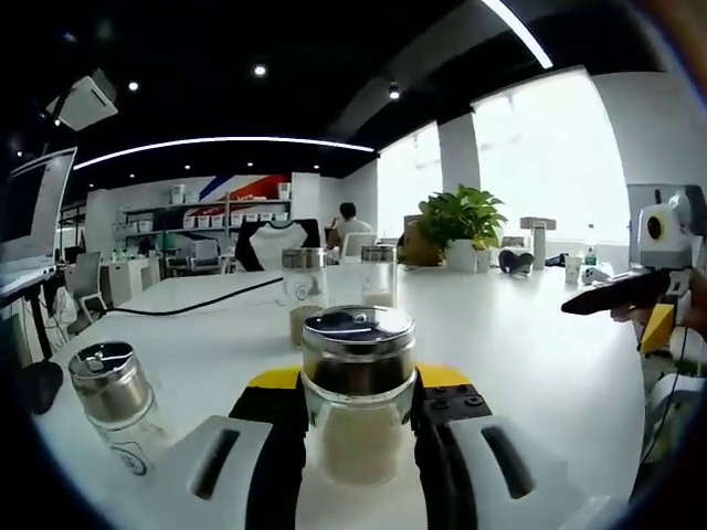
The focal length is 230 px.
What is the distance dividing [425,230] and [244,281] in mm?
735

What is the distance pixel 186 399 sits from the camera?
0.136 m

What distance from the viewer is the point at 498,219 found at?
83.0 cm

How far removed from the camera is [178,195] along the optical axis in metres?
3.561

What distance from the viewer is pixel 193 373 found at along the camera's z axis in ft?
0.588

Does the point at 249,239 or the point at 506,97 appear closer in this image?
the point at 249,239

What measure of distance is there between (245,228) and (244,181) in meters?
4.188

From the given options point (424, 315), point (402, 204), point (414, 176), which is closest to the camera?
point (424, 315)

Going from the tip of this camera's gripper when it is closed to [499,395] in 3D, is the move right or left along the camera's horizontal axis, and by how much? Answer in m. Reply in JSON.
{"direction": "right", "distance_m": 0.124}

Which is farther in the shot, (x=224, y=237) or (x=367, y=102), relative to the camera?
(x=224, y=237)

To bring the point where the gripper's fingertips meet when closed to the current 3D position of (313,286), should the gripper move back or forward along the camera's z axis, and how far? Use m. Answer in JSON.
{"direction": "forward", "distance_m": 0.143}

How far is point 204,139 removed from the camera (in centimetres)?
259.8

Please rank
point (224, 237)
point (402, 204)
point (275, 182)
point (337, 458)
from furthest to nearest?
point (275, 182) → point (224, 237) → point (402, 204) → point (337, 458)

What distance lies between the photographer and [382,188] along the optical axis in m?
4.232

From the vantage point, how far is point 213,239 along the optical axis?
13.241 feet

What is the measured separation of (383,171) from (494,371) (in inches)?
173.76

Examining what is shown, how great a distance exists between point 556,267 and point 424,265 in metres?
0.726

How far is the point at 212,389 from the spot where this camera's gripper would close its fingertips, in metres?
0.159

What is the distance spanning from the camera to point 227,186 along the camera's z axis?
169.36 inches

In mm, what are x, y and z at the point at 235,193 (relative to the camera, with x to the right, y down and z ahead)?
(-2740, -1521, 4376)

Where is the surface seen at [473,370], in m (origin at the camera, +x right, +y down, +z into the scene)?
(0.116, 0.111, 0.202)

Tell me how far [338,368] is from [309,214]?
5.144 meters

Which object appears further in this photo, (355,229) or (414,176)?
(414,176)

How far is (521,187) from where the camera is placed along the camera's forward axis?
6.329 feet

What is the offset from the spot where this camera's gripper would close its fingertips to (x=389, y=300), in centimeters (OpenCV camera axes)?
(4.4, 0.5, 21.9)

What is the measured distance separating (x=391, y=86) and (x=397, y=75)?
0.563 feet

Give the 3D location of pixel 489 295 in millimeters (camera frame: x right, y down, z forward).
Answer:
(308, 76, 494)
